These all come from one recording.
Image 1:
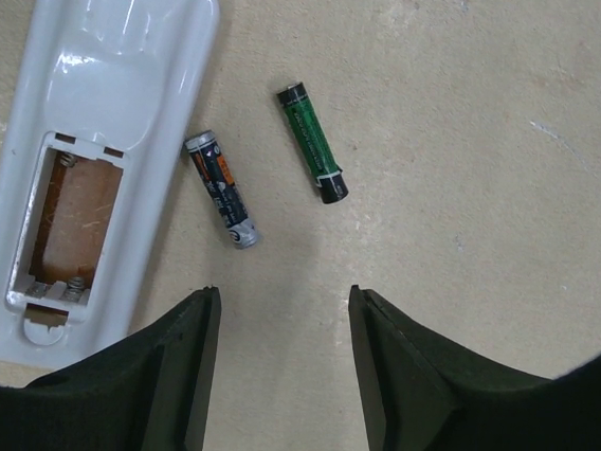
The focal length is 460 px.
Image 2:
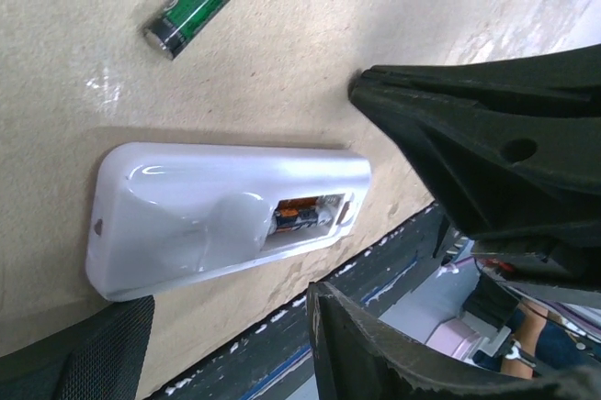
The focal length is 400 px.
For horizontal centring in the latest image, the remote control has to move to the right.
